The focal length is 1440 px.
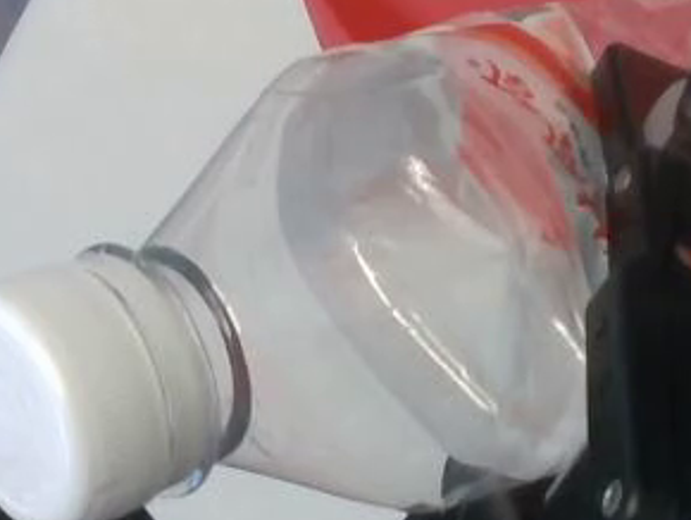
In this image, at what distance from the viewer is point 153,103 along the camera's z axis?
0.612m

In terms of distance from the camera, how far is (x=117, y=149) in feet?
2.062

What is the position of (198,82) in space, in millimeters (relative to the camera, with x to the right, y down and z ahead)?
(-58, -71, 596)

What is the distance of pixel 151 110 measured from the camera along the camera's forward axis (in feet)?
2.012

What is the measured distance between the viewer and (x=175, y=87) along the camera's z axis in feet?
1.978

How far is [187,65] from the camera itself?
59.7cm

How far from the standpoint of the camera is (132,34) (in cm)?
61.0

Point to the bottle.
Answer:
(387, 273)

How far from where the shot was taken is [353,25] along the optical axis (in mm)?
522

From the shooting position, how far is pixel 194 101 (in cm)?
59.9

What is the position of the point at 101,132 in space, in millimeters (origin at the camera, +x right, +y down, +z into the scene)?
(-103, -53, 632)
